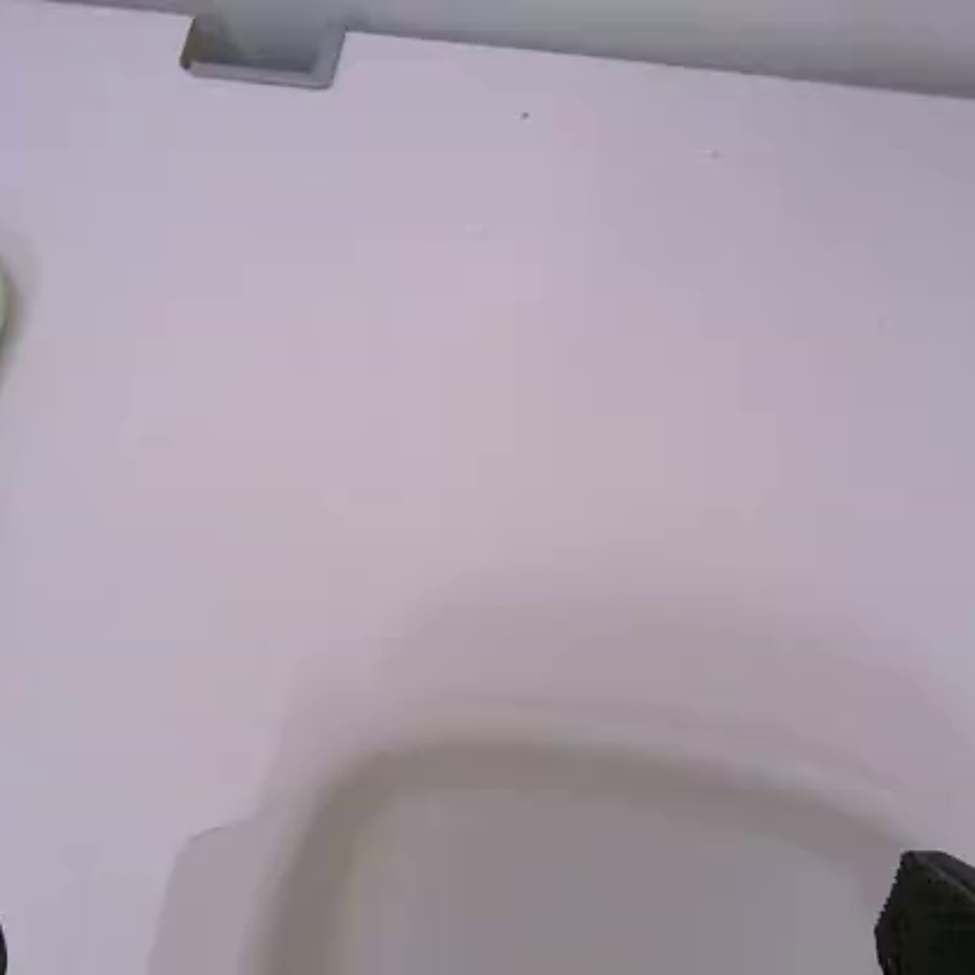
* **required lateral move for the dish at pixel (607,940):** right
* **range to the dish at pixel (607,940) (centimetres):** 27
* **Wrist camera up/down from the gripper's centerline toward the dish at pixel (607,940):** down
